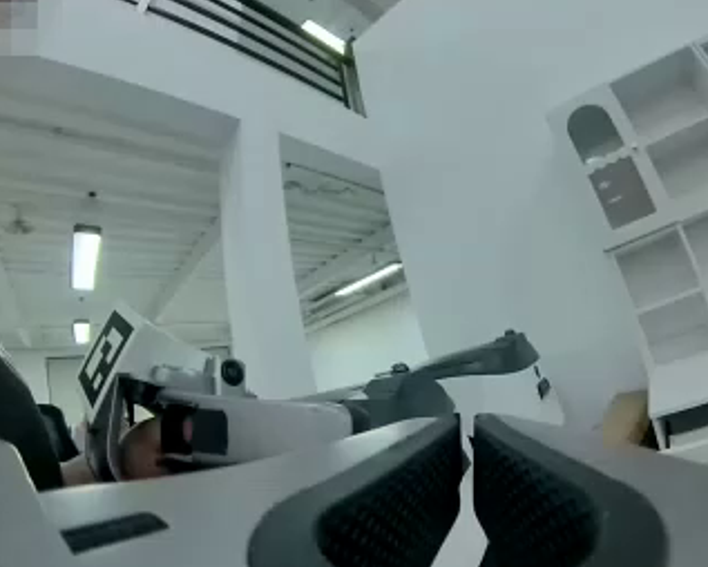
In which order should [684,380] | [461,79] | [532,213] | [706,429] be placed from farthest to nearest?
1. [461,79]
2. [532,213]
3. [684,380]
4. [706,429]

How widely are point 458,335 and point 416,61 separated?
2027mm

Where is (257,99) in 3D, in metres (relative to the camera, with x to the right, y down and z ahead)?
(-0.604, -1.039, 1.858)

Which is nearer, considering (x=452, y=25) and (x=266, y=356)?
(x=266, y=356)

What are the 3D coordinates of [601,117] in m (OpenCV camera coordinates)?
(1.014, -0.711, 1.061)

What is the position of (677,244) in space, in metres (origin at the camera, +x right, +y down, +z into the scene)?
(1.313, -0.135, 0.970)

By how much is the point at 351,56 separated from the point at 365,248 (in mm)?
2210

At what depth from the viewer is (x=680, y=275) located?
1.013m

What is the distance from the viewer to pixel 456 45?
1.959m

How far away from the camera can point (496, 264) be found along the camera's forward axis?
67.40 inches

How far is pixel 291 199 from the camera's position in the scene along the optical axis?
3.060m

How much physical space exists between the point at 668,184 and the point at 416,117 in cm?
168.2

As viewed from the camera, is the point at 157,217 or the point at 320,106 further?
the point at 157,217

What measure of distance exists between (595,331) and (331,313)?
464.9cm

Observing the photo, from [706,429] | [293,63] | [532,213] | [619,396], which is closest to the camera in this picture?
[706,429]

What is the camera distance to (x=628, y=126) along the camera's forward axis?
0.973 meters

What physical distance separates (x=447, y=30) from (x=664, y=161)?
182.1 cm

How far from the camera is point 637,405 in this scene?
986mm

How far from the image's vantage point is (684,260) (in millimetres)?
972

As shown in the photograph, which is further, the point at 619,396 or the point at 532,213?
the point at 532,213

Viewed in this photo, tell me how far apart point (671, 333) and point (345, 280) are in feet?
13.803

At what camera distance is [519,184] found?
1.613 meters

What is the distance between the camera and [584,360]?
135.0 cm
